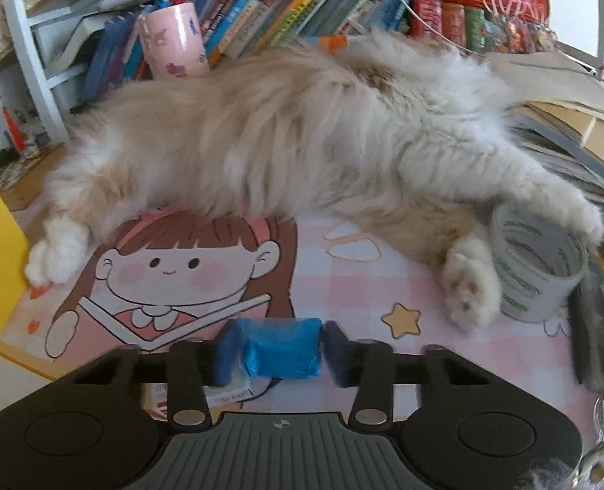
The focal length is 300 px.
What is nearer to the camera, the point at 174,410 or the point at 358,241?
the point at 174,410

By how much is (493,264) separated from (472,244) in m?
0.02

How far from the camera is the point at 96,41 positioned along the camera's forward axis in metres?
0.36

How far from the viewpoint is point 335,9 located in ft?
1.08

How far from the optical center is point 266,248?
22.6 centimetres

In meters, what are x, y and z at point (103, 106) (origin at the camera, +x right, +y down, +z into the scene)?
(-0.213, -0.155, 0.261)

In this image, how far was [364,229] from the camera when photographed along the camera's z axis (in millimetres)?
230

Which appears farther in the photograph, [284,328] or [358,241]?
[358,241]

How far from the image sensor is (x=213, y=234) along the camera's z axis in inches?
9.53

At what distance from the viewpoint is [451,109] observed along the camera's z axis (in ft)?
0.64

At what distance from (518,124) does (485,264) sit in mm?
130

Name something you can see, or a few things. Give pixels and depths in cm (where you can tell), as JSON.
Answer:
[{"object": "tape roll", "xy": [539, 269]}, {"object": "fluffy cat", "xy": [291, 137], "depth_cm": 21.0}, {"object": "blue plastic-wrapped packet", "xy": [286, 347], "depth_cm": 12.4}, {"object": "pink cartoon desk mat", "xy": [332, 269], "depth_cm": 20.7}]

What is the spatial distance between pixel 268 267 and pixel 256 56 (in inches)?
8.06

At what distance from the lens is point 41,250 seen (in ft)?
0.69

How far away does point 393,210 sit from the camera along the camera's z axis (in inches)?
8.63

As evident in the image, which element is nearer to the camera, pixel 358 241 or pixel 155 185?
pixel 358 241

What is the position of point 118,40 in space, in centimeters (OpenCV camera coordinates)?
(-30.2, -35.4, 36.7)

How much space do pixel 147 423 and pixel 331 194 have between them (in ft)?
0.67
